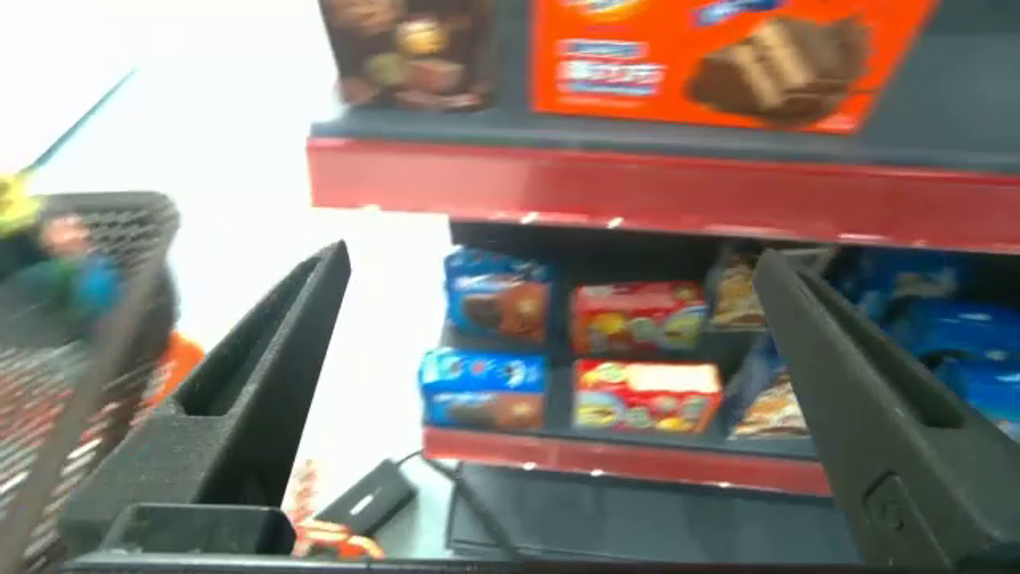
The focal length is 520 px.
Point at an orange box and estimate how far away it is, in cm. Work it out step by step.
Location: (770, 64)
Endpoints: (533, 66), (894, 66)
Size in pixels = 894 - 533 = 361 px
Actual size ≈ 14.8 cm
Distance = focal length * actual size / size in pixels = 520 * 14.8 / 361 = 21.3 cm
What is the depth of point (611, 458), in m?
0.484
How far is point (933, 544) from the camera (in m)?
0.071
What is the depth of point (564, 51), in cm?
22.0
